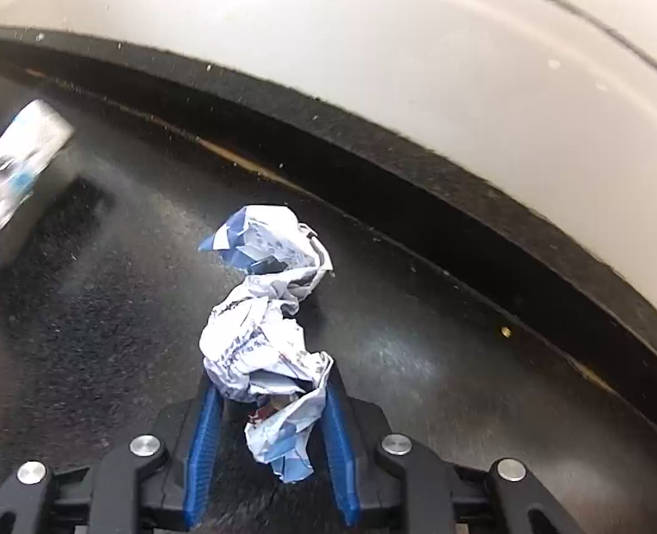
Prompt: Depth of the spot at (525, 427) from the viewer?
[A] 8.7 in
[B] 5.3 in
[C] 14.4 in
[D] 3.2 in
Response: B

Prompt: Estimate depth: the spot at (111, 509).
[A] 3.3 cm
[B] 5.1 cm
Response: B

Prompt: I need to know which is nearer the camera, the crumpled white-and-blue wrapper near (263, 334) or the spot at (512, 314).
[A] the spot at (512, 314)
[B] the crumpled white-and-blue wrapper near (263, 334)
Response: B

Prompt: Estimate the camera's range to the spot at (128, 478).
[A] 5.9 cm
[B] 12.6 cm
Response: A

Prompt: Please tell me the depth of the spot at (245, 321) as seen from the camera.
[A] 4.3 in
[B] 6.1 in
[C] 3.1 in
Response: A

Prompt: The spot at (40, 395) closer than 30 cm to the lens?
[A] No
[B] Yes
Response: B

